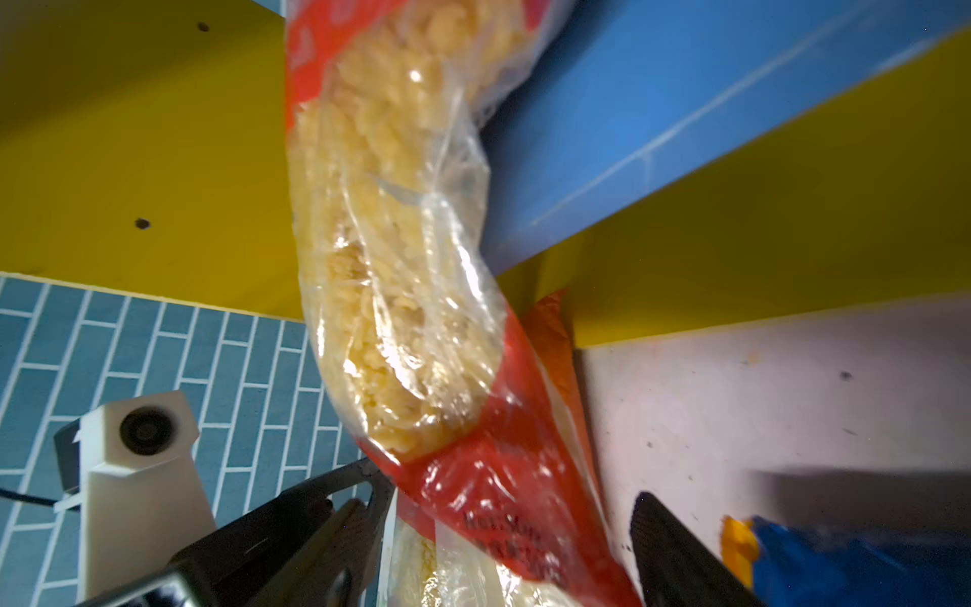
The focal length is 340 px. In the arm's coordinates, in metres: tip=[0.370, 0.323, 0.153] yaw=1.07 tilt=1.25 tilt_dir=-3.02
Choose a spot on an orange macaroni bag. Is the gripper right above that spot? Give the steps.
Orange macaroni bag: pixel (372, 45)
Spot straight below the gripper: (750, 496)
Error right in the picture ≈ 0.040 m (measured parallel to the ground, though from here the point appears left of the landing spot)
Error up in the picture ≈ 0.089 m
Picture right, in the arm's axes = (cos(yaw), sin(yaw)) = (cos(1.07), sin(1.07)) = (0.480, 0.877)
Picture up, in the arm's axes = (-sin(yaw), cos(yaw)) = (-0.877, 0.480)
Move = error right × picture right + error up × picture up = 0.040 × (0.480, 0.877) + 0.089 × (-0.877, 0.480) = (-0.059, 0.078) m
Target = tip + move = (0.370, 0.323) + (-0.059, 0.078) = (0.311, 0.401) m
Distance to move = √((-0.059)² + 0.078²) = 0.098 m
Lined up (within 0.02 m)? 0.098 ≥ 0.02, so no
